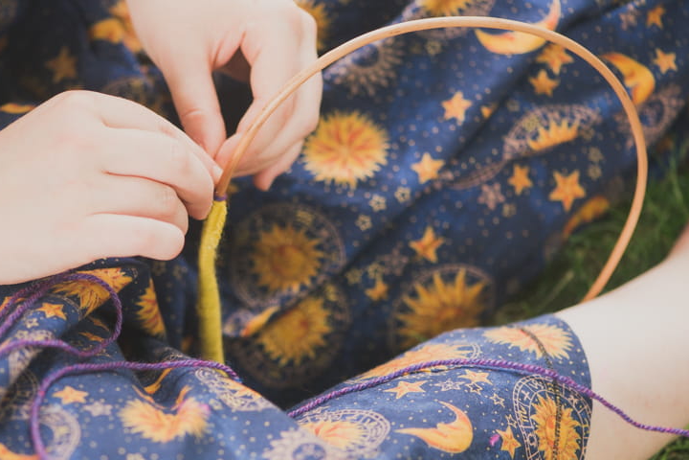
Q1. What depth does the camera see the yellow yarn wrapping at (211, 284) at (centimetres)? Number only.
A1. 54.2

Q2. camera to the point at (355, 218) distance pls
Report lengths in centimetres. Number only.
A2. 58.6

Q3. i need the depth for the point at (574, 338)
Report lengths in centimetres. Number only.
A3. 54.3

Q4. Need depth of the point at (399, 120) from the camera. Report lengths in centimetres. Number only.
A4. 60.0

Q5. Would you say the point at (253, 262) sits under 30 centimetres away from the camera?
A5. No.

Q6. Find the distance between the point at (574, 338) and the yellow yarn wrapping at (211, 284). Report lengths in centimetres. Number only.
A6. 16.3

